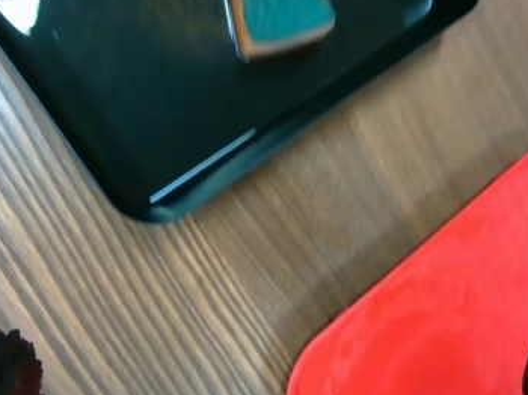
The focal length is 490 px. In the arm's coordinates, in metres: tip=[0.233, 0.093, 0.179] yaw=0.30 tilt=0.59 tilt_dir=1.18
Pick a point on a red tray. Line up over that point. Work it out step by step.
Red tray: pixel (406, 386)
Where the gripper would land: (144, 245)
Offset right in the image ≈ 0.180 m
Offset up in the image ≈ -0.108 m
Image right, in the arm's axes = (cos(yaw), sin(yaw)) = (cos(0.30), sin(0.30)) = (0.955, 0.296)
Image up, in the arm's axes = (-sin(yaw), cos(yaw)) = (-0.296, 0.955)
Move = offset right × image right + offset up × image up = 0.180 × (0.955, 0.296) + (-0.108) × (-0.296, 0.955) = (0.204, -0.050) m
Target = tip + move = (0.233, 0.093) + (0.204, -0.050) = (0.437, 0.043) m
Length of the move = √(0.204² + (-0.050)²) = 0.210 m
Lined up before moving (within 0.02 m)? 0.210 ≥ 0.02, so no
